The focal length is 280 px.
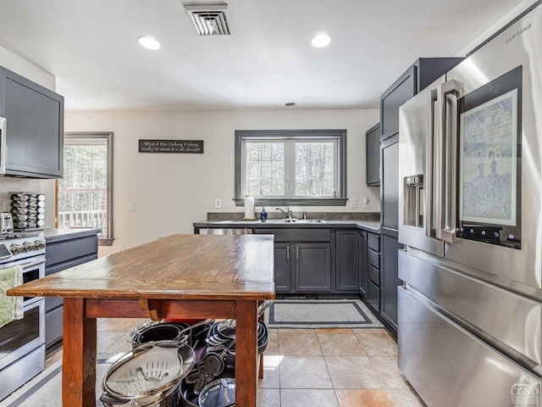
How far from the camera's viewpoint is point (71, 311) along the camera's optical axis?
0.88m

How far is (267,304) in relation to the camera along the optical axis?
1.48 metres

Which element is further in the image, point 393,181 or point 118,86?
point 118,86

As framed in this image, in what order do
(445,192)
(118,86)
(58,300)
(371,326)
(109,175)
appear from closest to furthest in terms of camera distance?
(445,192)
(58,300)
(371,326)
(118,86)
(109,175)

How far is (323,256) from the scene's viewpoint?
3.19 metres

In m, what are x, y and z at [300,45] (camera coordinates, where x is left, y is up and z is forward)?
(-0.24, 1.29, 2.25)

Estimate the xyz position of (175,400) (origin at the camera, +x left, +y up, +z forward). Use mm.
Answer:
(366, -756, 1057)

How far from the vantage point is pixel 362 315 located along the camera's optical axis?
275cm

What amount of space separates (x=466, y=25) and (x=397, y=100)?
0.73m

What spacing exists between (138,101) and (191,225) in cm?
172

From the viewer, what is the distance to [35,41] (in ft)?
7.24

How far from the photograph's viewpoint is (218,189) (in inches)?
150

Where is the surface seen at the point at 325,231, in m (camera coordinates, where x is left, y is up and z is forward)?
(-0.63, -0.33, 3.19)

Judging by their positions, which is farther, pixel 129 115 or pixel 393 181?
pixel 129 115

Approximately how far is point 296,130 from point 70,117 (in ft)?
10.2

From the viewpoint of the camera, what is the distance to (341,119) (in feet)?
12.4

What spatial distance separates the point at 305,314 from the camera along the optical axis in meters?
2.81

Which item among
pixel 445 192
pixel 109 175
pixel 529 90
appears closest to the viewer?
pixel 529 90

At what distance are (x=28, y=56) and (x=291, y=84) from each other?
8.02 ft

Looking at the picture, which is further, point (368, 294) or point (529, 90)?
point (368, 294)

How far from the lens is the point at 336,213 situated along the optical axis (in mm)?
3764

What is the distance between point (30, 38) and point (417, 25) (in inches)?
117

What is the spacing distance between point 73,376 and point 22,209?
6.89 feet
